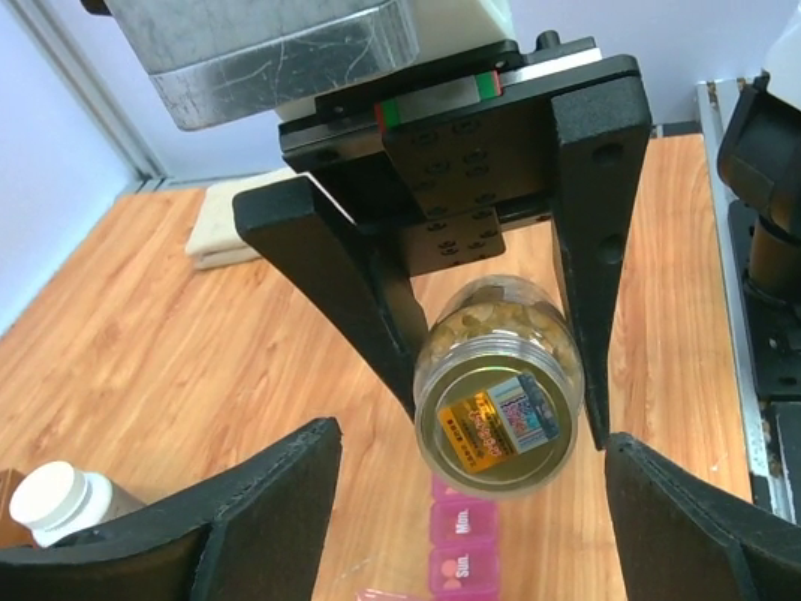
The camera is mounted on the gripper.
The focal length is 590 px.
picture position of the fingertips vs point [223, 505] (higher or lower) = higher
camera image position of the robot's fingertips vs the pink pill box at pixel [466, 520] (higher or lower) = higher
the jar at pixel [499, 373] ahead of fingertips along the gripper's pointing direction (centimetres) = 0.5
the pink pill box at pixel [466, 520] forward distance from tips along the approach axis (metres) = 0.068
